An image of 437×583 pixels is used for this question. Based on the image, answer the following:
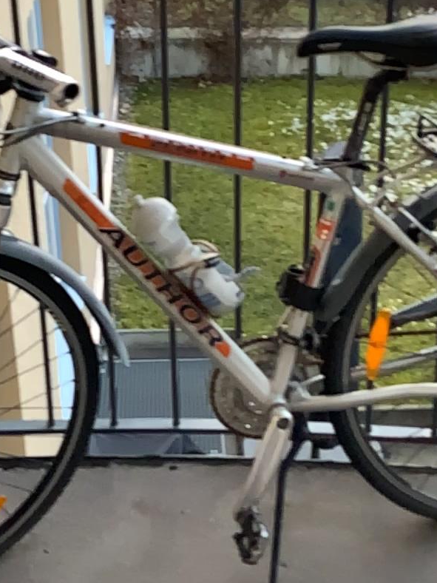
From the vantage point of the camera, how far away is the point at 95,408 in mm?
2333

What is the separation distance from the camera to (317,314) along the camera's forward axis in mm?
2015

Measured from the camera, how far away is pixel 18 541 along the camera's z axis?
2.14 meters

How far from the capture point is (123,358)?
7.96ft

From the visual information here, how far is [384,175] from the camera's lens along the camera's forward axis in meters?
1.93

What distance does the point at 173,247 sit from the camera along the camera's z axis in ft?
6.32

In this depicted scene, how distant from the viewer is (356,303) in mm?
2022

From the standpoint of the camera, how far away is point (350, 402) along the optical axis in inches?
84.6

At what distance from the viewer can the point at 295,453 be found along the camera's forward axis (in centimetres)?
230

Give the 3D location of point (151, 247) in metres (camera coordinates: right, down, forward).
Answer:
(-0.11, -0.07, 1.91)
